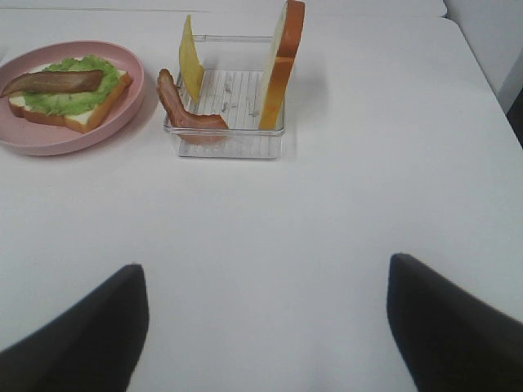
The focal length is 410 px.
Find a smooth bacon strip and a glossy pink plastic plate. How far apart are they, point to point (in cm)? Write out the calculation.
Smooth bacon strip: pixel (44, 81), depth ≈ 51.6 cm
Glossy pink plastic plate: pixel (22, 136), depth ≈ 49.1 cm
Difference across the image ≈ 7.3 cm
Depth difference = 51.6 − 49.1 = 2.5 cm
Distance = √(difference across the image² + depth difference²) = √(7.3² + 2.5²) = 7.7 cm
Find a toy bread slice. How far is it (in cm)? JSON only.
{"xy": [286, 38], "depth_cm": 41.0}
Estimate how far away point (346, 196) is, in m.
0.433
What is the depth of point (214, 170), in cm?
46.0
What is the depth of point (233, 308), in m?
0.356
